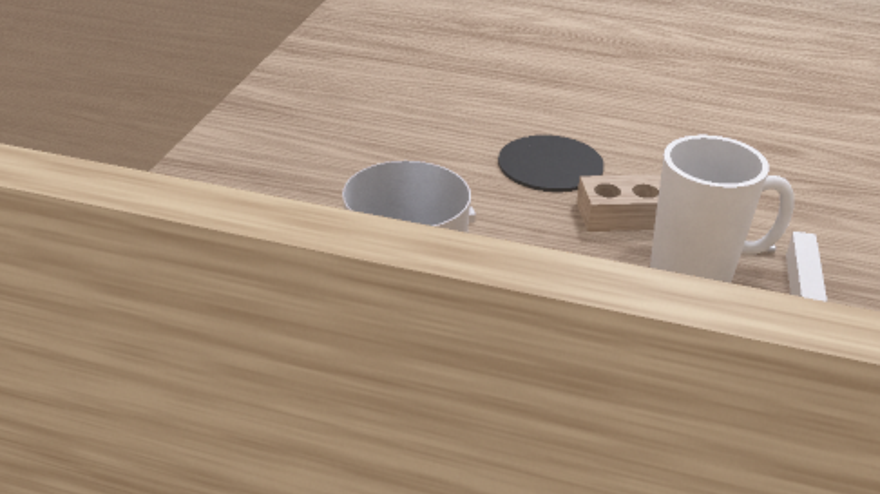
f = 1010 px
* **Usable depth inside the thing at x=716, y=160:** 9 cm
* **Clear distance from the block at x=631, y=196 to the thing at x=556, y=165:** 2 cm
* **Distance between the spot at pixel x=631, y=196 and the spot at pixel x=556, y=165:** 10 cm
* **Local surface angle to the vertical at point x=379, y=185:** 2 degrees
